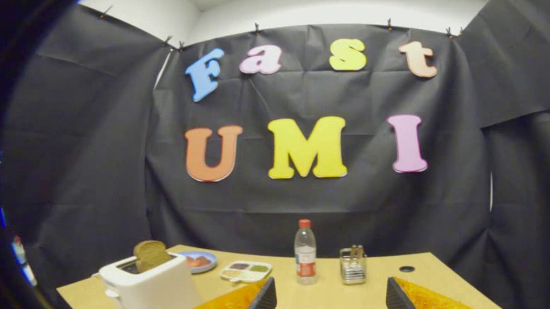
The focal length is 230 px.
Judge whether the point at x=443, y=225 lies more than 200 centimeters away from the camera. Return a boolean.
false
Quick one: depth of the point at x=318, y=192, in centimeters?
roughly 101.0 centimeters
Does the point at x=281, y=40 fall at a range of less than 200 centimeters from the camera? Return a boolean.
true
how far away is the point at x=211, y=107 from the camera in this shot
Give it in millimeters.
roughly 1211 millimeters
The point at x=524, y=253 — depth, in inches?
roughly 14.9 inches
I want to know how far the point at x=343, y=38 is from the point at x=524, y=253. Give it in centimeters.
roughly 150.4 centimeters
